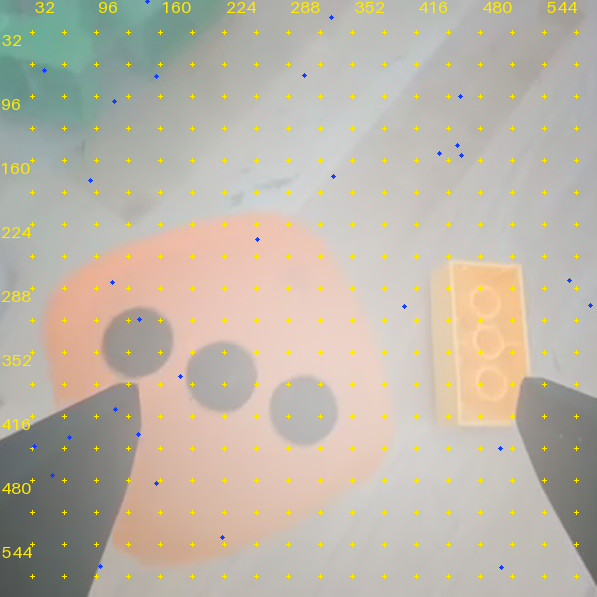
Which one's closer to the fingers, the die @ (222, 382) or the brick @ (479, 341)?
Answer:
the die
